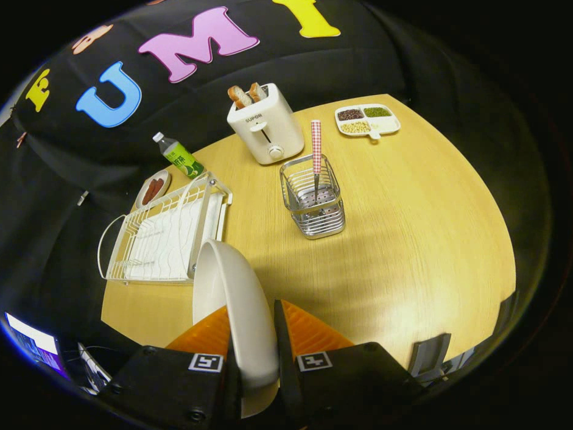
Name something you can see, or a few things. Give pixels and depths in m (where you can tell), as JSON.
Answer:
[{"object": "toaster", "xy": [265, 125], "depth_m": 0.346}, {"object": "wooden table", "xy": [414, 240], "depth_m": 0.251}, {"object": "white dish rack", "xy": [164, 236], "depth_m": 0.463}, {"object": "divided snack tray", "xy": [368, 120], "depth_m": 0.402}, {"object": "wire basket", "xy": [313, 205]}, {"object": "small sausage dish", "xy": [152, 188], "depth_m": 0.647}]

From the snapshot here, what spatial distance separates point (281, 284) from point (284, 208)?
161 mm

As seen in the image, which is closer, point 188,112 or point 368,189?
point 368,189

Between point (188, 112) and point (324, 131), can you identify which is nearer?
point (324, 131)

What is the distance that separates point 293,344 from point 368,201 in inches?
11.49

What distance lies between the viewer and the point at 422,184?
291 millimetres

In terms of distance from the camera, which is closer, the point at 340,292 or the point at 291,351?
the point at 291,351

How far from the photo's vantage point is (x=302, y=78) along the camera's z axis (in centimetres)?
54.2

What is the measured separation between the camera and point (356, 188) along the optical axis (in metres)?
0.34

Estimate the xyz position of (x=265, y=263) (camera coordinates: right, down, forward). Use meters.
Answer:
(-0.034, 0.094, 0.328)

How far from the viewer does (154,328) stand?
1.052 feet

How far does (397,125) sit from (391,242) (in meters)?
0.32

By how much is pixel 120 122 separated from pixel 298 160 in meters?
0.80

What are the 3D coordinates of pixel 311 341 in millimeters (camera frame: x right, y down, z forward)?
(15, 73, 81)

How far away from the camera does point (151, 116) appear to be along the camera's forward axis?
553 millimetres

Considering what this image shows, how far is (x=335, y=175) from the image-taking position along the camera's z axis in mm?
376

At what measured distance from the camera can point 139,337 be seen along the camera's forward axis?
318 mm

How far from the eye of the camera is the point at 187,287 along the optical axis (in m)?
0.36
